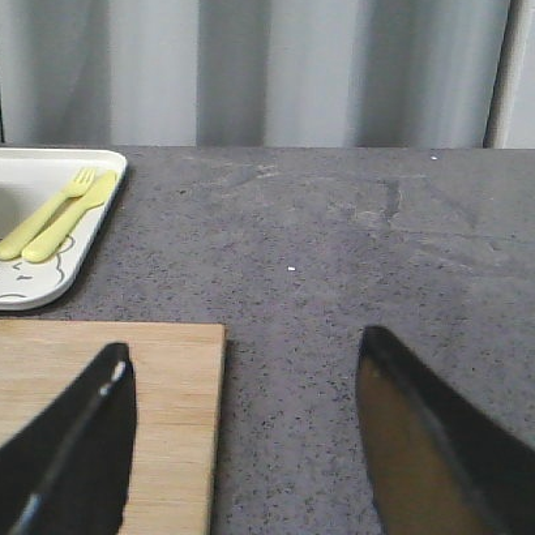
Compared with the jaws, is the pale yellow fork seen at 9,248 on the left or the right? Left.
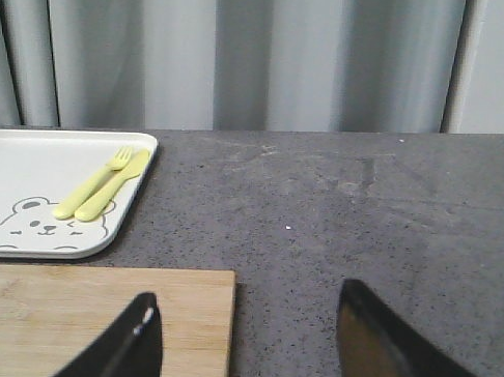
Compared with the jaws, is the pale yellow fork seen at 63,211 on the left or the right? Left.
